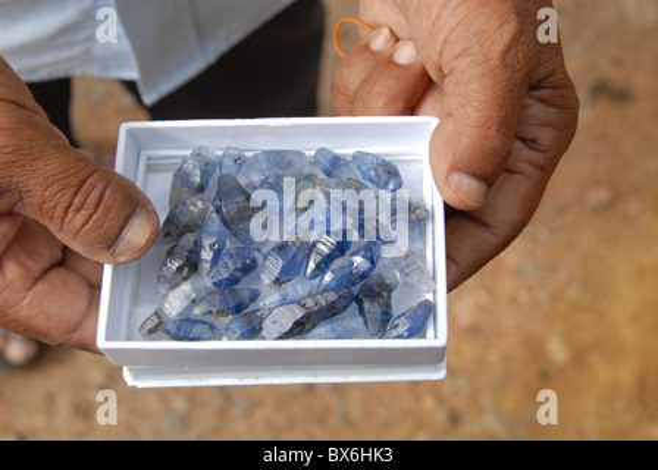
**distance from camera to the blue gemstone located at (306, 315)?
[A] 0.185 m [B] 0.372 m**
B

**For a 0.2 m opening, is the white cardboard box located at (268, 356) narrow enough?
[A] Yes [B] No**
A

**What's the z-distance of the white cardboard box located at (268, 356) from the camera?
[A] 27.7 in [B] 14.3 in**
B

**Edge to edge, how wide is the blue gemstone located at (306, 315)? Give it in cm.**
1.0 cm

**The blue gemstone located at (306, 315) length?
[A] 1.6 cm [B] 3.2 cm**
B

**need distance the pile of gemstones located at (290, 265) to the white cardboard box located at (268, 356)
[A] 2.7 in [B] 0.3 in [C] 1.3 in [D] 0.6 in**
C

